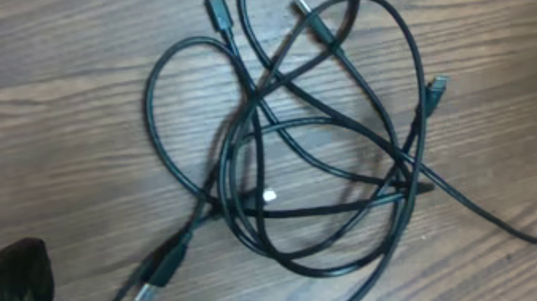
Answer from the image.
If the jaws kept going straight ahead, would they pass within 0.03 m of the small plug at (215,0)? Answer: no
How far is the small plug at (215,0) in front of your fingers, counting only the direction they point? Answer: Something like 0.250 m.
